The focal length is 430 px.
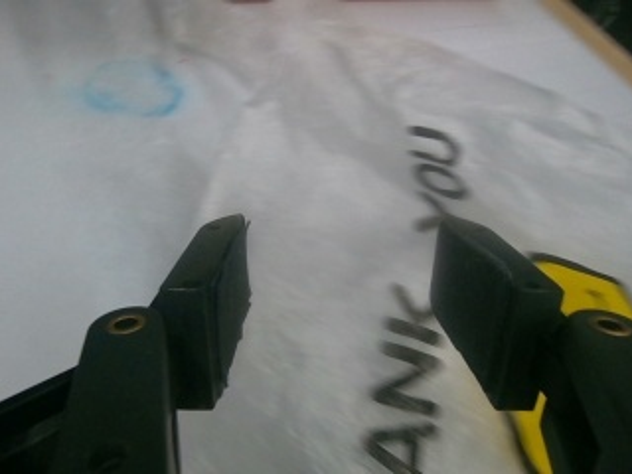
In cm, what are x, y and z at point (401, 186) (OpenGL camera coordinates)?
(4.8, 2.8, -24.1)

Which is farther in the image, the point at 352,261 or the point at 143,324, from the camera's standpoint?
the point at 352,261

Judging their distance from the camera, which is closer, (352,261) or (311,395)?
(311,395)

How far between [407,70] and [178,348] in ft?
0.93

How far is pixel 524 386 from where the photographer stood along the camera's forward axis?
7.7 centimetres

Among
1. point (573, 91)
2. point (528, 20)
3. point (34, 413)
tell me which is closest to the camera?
point (34, 413)

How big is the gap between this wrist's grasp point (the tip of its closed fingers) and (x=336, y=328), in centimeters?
8.0

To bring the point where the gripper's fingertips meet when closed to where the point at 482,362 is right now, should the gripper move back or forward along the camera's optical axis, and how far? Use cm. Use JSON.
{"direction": "back", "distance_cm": 3.0}

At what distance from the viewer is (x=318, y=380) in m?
0.17

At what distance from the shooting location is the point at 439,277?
102mm

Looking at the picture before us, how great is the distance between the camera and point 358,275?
20.3cm

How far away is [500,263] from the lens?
8.0 cm

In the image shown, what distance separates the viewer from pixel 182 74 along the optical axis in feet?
0.81

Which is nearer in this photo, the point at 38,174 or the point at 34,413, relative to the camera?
the point at 34,413

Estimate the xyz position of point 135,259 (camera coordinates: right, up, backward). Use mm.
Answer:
(-76, -10, -179)

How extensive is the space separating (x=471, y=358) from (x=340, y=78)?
9.14 inches

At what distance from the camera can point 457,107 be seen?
29.5 centimetres

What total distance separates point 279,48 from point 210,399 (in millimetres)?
257

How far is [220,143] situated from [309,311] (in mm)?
102

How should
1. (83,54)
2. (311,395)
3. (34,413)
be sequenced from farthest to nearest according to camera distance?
(83,54)
(311,395)
(34,413)

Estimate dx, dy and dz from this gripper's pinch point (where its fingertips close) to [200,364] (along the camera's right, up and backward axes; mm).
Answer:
(-26, -15, 40)

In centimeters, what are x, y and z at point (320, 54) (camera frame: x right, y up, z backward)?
(0.3, 12.3, -28.9)

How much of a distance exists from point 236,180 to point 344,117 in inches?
3.37

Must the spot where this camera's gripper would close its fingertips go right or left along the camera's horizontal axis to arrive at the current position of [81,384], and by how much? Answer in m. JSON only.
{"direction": "left", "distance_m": 0.038}

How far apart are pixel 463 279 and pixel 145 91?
8.13 inches

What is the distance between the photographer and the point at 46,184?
18.7 cm

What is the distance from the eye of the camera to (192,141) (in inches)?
8.70
